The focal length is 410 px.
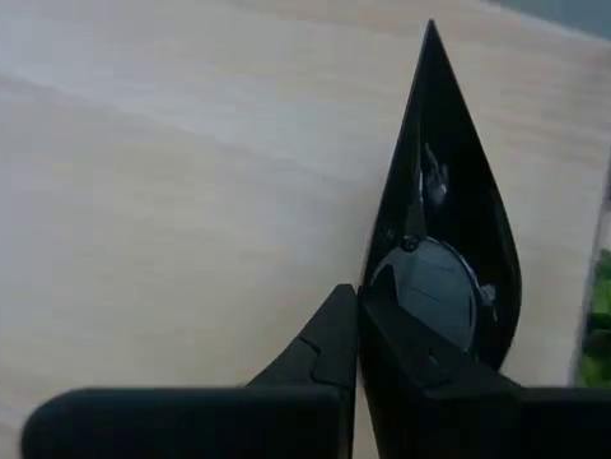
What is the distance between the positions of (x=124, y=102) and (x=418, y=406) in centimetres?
14.3

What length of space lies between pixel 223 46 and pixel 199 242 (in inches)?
2.91

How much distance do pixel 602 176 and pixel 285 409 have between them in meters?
0.164

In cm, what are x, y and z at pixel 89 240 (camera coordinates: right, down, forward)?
(-7.4, 0.4, 14.4)

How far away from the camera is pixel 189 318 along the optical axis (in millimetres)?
140

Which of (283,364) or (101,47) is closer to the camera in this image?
(283,364)

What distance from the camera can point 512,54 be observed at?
15.6cm

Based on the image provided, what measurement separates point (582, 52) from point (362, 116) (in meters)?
0.091

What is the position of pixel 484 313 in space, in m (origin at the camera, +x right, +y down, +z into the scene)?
(0.050, 0.023, 0.114)

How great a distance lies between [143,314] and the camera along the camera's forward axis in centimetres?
14.1

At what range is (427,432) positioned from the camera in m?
0.057

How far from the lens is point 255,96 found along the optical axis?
152 mm

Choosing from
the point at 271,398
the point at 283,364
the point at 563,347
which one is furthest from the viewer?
the point at 563,347

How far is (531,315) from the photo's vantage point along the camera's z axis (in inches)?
5.54

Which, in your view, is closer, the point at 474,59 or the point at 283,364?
the point at 283,364

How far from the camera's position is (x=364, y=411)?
13.5 cm

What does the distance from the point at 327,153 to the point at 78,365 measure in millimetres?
110

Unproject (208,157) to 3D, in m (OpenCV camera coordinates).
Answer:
(-0.035, -0.026, 0.149)

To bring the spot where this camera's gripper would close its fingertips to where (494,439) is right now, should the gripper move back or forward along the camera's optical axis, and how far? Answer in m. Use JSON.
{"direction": "back", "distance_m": 0.069}

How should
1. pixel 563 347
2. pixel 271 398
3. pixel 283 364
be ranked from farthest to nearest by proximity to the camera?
1. pixel 563 347
2. pixel 283 364
3. pixel 271 398

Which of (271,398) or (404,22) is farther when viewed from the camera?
(404,22)

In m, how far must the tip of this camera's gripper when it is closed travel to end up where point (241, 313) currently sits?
0.048

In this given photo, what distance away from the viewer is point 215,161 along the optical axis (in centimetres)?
14.9

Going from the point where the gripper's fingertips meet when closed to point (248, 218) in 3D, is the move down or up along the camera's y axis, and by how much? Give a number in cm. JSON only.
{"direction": "up", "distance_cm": 2.2}

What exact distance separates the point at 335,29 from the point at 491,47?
0.060m

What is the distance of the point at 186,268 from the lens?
0.469 feet

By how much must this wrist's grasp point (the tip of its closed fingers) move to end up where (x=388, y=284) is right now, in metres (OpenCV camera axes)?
(0.009, -0.004, 0.000)
